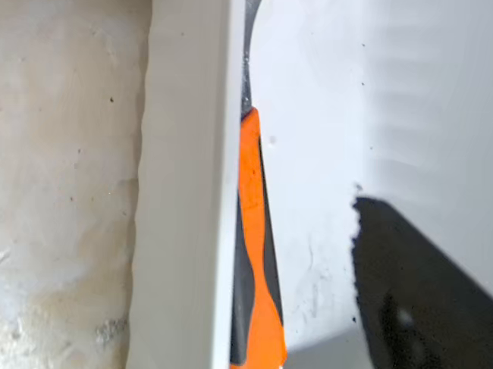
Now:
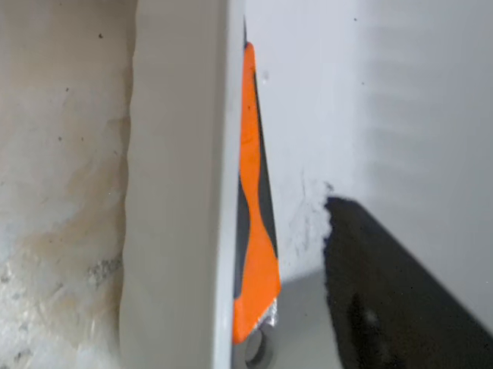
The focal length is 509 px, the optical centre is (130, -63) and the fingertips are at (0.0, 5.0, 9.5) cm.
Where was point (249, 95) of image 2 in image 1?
[253, 157]
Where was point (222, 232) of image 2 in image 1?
[219, 280]
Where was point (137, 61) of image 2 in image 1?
[146, 124]
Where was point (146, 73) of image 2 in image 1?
[153, 135]
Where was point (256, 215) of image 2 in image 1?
[260, 279]
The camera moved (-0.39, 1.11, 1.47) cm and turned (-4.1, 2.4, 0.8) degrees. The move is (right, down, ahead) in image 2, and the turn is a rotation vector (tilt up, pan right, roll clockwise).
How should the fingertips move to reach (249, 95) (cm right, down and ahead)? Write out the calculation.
Match in image 1: (253, 157)
Lens distortion: small, but non-square pixels can throw off triangulation
Estimated depth ≈ 18.7 cm
Right of the camera ≈ 4.4 cm
Down from the camera ≈ 5.4 cm
Offset = (right, down, depth) − fingertips = (4.4, 5.4, 18.7) − (0.0, 5.0, 9.5) = (4.4, 0.4, 9.2) cm
Between the fingers? no
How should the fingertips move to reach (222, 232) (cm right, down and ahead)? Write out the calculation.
Match in image 1: (219, 280)
Lens distortion: small
Corrected for the turn = (219, 280) rotated by (4.1, -2.4, -0.8) degrees = (198, 226)
Shift in x = 198 − 222 = -24 px
Pixels from centre = 198 − 130 = 68 px
Depth = (focal length × move right − pixels from centre × move ahead) / shift = (509 × (-0.39) − 68 × 1.47) / (-24) = (-198.51 − 99.96) / (-24) = -298.47 / (-24) = 12.4 cm
Right of the camera ≈ 2.3 cm
Down from the camera ≈ 6.7 cm
Offset = (right, down, depth) − fingertips = (2.3, 6.7, 12.4) − (0.0, 5.0, 9.5) = (2.3, 1.7, 2.9) cm
Between the fingers? no
